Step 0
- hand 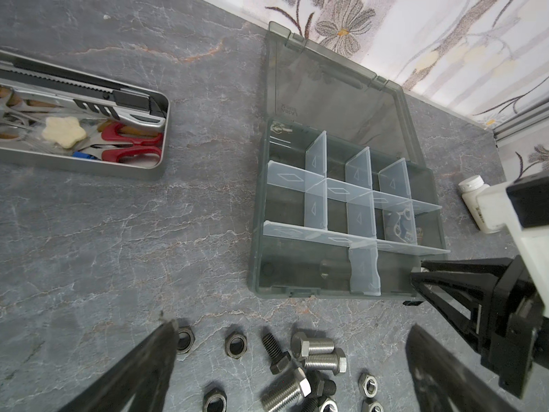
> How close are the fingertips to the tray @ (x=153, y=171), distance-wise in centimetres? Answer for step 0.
20.9
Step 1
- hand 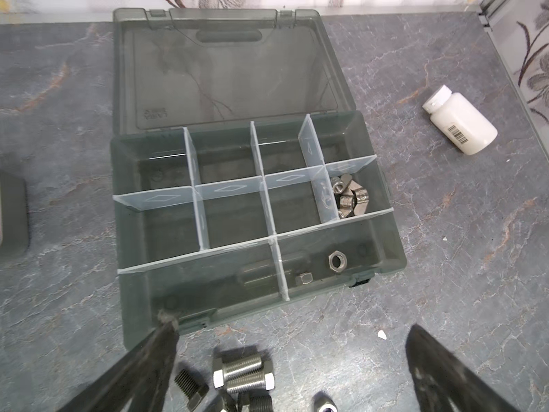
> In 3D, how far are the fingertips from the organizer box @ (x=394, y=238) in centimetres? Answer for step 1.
22.4
